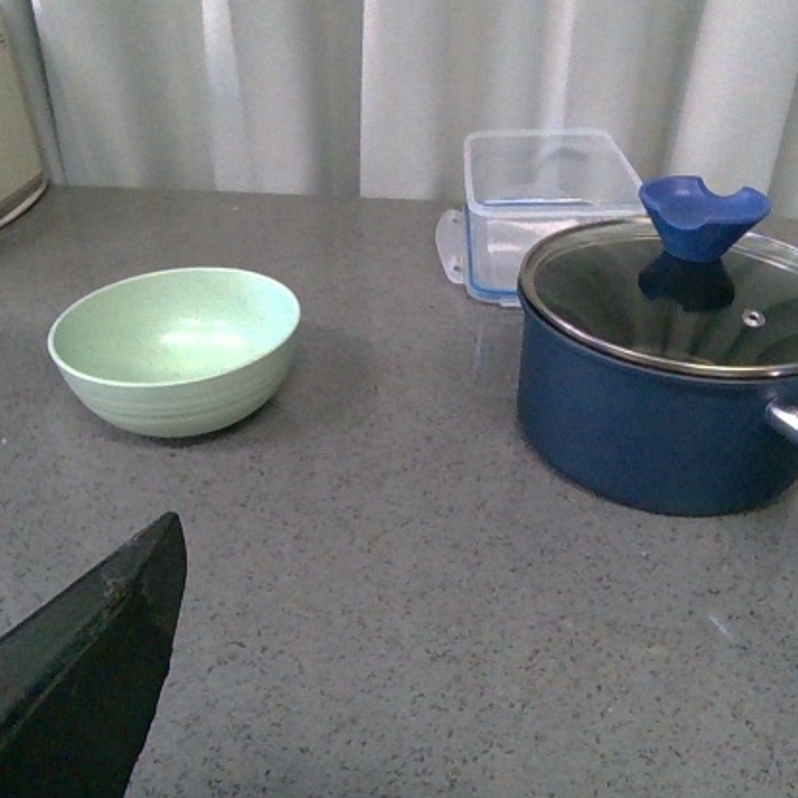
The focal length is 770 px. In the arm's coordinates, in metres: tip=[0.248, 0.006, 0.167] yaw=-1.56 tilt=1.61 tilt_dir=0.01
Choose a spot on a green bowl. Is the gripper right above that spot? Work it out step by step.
Green bowl: pixel (174, 351)
Going straight down, the gripper lands: below the picture
Offset right in the picture: about -0.169 m
Offset up in the picture: about 0.353 m
Picture right, in the arm's axes = (cos(yaw), sin(yaw)) = (cos(-1.56), sin(-1.56)) = (0.011, -1.000)
Picture up, in the arm's axes = (-sin(yaw), cos(yaw)) = (1.000, 0.011)
Move = offset right * picture right + offset up * picture up = -0.169 * (0.011, -1.000) + 0.353 * (1.000, 0.011) = (0.351, 0.173) m
New position = tip + move = (0.248, 0.006) + (0.351, 0.173) = (0.599, 0.179) m
Length of the move = sqrt(0.351^2 + 0.173^2) = 0.391 m
Lined up (within 0.02 m)? 0.391 >= 0.02, so no
